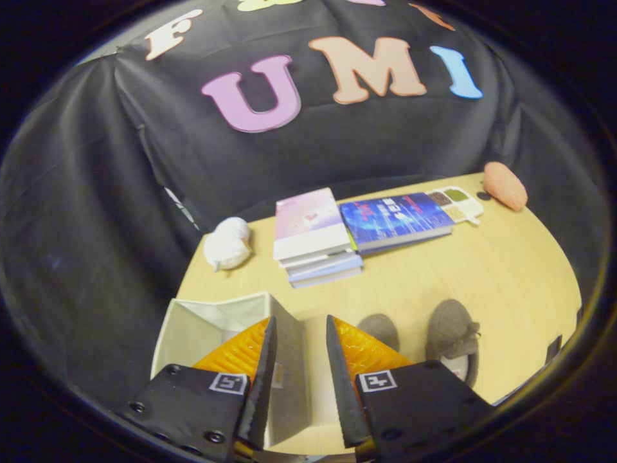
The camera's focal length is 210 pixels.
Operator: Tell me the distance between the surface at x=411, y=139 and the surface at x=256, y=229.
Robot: 0.715 m
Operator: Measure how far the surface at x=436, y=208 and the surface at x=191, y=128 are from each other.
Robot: 0.900 m
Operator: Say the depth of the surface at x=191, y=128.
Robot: 0.621 m
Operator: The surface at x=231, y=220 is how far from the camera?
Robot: 0.634 m
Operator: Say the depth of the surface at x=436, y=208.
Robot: 0.530 m
